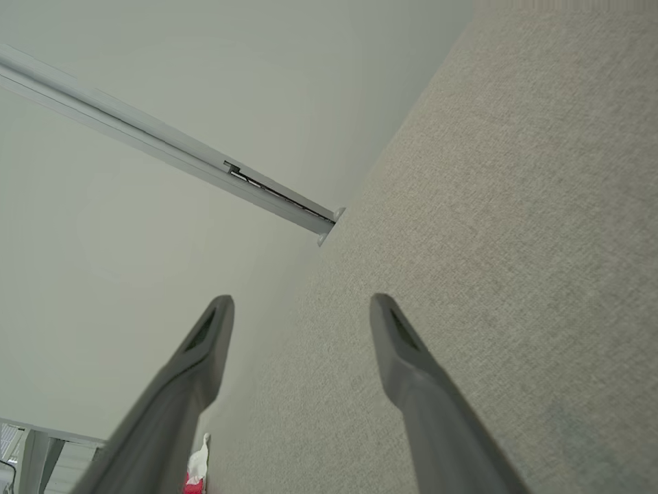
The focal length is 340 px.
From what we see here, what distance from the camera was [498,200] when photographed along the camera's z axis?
207 millimetres

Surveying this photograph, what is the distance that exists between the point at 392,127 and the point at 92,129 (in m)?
0.580

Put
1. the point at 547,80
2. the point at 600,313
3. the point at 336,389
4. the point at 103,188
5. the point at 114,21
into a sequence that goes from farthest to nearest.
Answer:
1. the point at 103,188
2. the point at 114,21
3. the point at 336,389
4. the point at 547,80
5. the point at 600,313

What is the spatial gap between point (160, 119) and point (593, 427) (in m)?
0.697

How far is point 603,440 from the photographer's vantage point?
12.2 cm

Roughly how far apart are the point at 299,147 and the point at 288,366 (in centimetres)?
47.0

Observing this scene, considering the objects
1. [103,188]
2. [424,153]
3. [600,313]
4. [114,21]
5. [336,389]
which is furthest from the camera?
[103,188]

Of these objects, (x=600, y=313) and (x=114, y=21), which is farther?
(x=114, y=21)

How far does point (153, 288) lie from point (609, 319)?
2.710ft

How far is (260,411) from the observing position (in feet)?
1.197

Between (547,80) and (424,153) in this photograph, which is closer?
(547,80)

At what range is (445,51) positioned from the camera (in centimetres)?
65.7

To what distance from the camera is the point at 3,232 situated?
630 mm

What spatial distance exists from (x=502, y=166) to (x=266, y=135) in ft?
1.734

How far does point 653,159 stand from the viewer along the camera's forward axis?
146 millimetres

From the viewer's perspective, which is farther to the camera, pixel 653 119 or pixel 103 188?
pixel 103 188

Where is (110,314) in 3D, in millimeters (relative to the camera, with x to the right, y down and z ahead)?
(-534, 167, 781)

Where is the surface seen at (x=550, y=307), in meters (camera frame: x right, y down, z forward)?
(0.095, 0.026, 0.156)

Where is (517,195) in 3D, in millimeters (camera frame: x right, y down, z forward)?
(103, -28, 197)

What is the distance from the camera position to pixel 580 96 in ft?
0.623

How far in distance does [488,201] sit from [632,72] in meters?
0.088

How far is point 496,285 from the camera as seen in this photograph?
0.599ft

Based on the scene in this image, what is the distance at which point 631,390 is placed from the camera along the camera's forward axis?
0.400 feet
